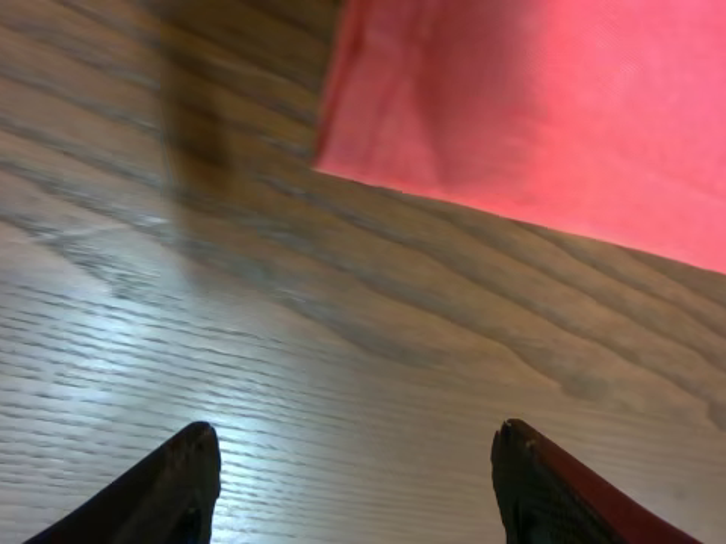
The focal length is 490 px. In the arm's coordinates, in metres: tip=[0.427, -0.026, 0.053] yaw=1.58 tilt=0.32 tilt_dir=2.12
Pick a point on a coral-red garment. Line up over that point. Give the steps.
Coral-red garment: at (620, 121)
Spot straight below the gripper: (299, 323)
Error right in the image ~ 0.107 m
Error up in the image ~ 0.062 m
Image right, in the arm's axes = (cos(yaw), sin(yaw)) = (cos(1.58), sin(1.58)) = (-0.009, 1.000)
Image up, in the arm's axes = (-sin(yaw), cos(yaw)) = (-1.000, -0.009)
Move = error right * image right + error up * image up = 0.107 * (-0.009, 1.000) + 0.062 * (-1.000, -0.009) = (-0.063, 0.106) m
Goal = tip + move = (0.427, -0.026) + (-0.063, 0.106) = (0.364, 0.080) m
Distance to move = sqrt((-0.063)**2 + 0.106**2) = 0.123 m
Lined up before the move (within 0.02 m)? 0.123 >= 0.02, so no
